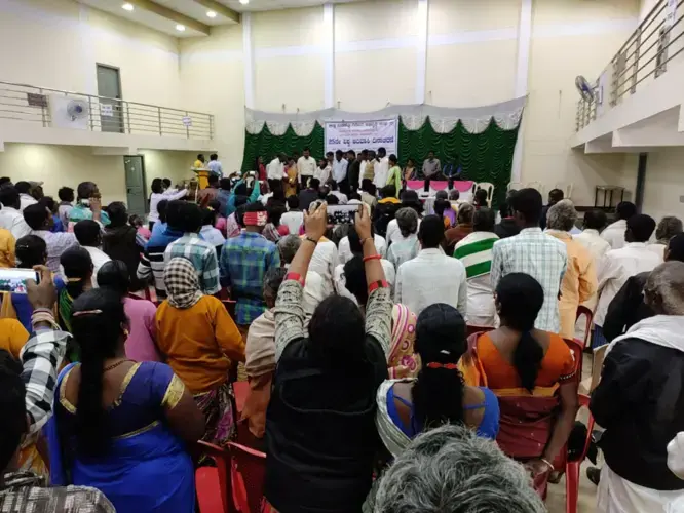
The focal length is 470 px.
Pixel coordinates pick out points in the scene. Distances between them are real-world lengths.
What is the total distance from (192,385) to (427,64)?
39.6 feet

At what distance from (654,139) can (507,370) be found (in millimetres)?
5280

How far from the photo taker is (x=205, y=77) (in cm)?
1465

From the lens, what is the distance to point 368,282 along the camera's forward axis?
5.32ft

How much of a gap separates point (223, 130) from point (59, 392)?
46.9 ft

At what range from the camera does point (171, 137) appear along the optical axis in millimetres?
12852

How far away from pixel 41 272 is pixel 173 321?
57 cm

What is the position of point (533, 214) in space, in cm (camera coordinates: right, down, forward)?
(109, -24, 267)

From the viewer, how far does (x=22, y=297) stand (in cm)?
217

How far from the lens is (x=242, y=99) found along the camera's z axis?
563 inches

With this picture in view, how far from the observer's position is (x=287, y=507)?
1274mm

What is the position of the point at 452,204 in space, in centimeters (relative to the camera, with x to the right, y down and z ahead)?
(144, -68, 613)

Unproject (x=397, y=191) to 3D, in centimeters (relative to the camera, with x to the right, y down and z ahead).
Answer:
(123, -144, 1036)

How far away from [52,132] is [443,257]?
9568 mm

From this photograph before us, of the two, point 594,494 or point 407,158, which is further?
point 407,158

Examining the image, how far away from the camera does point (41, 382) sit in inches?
51.5

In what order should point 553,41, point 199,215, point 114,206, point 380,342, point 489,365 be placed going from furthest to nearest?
point 553,41 → point 114,206 → point 199,215 → point 489,365 → point 380,342

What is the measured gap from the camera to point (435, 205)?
208 inches

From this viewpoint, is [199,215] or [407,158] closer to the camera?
[199,215]

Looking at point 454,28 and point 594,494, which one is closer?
point 594,494

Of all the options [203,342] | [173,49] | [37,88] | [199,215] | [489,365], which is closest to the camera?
[489,365]

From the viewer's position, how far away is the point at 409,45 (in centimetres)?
1252

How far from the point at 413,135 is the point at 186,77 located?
7724 mm
